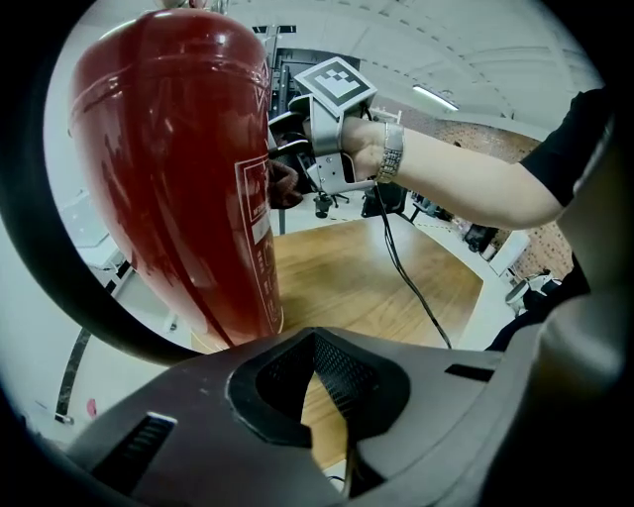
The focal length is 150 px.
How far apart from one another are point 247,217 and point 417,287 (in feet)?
1.668

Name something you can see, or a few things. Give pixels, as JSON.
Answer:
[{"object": "hose", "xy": [60, 286]}, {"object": "cylinder", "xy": [178, 169]}]

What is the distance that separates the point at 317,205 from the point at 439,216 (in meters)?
3.086

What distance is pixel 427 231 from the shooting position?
7.593 ft

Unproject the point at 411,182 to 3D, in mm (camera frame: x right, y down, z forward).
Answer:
(126, -83, 161)

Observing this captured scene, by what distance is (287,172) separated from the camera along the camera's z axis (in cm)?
16.8

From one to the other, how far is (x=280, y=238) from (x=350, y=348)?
1.601ft

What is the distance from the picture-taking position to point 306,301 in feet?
1.154

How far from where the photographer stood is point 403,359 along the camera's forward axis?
5.2 cm

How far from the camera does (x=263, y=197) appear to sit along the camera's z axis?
0.311ft

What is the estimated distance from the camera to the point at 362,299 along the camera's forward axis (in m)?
0.367

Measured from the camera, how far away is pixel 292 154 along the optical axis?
0.152 m

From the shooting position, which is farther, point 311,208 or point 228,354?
point 311,208

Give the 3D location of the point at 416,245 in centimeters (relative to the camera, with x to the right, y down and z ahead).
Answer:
(46.4, -1.4, 58.6)

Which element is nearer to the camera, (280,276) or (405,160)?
(405,160)

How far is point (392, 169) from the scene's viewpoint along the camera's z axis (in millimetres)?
156

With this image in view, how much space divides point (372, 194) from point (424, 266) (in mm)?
949

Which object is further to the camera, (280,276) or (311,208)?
(311,208)
